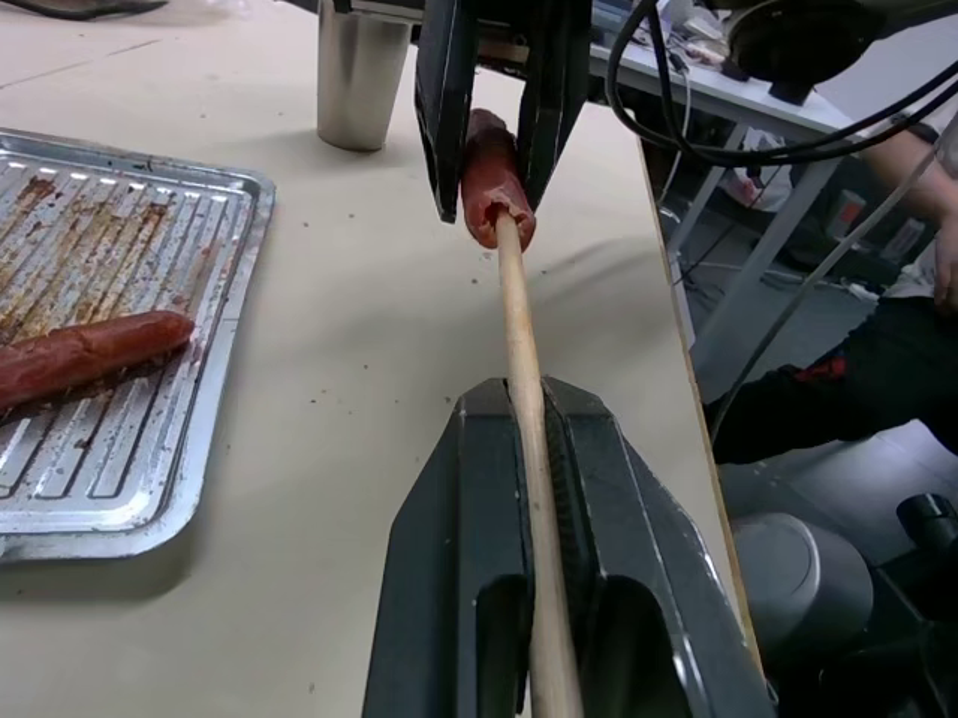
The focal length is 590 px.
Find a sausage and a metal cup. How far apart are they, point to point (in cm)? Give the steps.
Sausage: at (41, 367), depth ≈ 17.3 cm
Metal cup: at (364, 51), depth ≈ 34.6 cm
Offset across the image ≈ 19.7 cm
Depth offset = 34.6 − 17.3 = 17.3 cm
Total distance = √(offset across the image² + depth offset²) = √(19.7² + 17.3²) = 26.2 cm
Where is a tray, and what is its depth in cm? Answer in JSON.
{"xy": [111, 232], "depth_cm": 25.0}
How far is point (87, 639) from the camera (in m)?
0.132
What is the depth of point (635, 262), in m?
0.363
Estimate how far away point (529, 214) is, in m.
0.130
